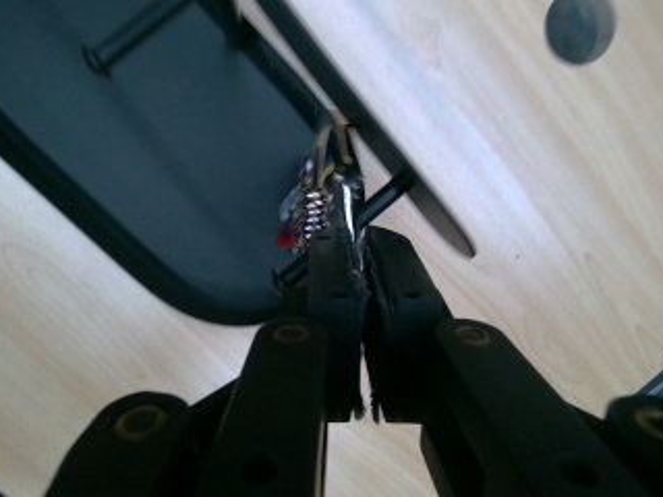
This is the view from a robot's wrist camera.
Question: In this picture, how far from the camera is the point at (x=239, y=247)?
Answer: Depth: 11.9 inches.

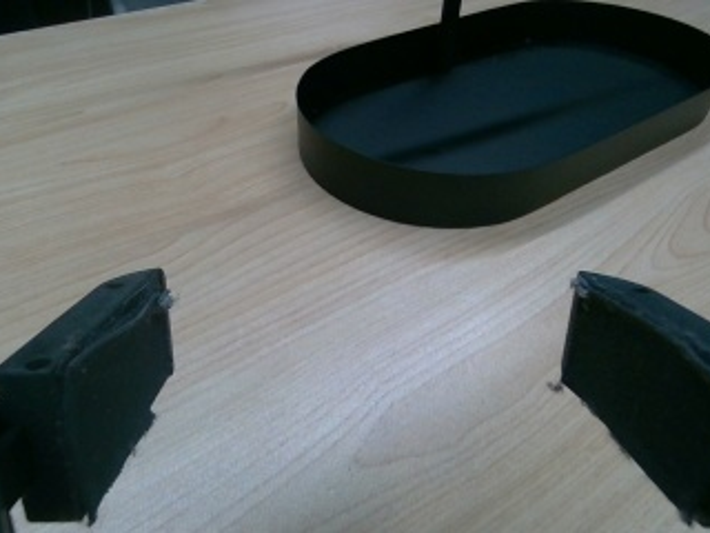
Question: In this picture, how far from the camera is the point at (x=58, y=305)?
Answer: Depth: 7.4 inches.

